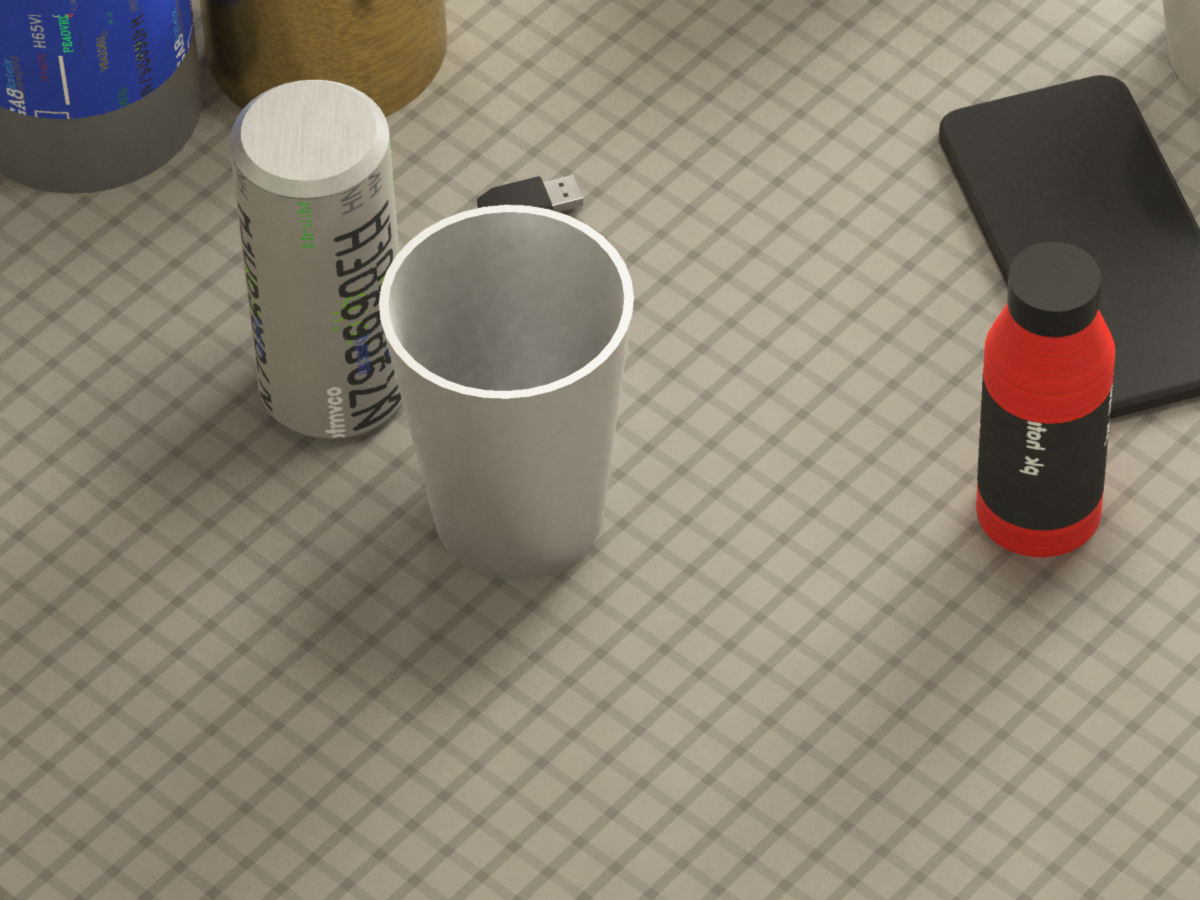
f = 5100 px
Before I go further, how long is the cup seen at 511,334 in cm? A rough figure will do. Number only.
13
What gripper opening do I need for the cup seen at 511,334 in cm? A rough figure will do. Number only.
8
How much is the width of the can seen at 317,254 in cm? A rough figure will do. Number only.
5
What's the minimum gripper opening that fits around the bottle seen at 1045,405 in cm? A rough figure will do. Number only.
4
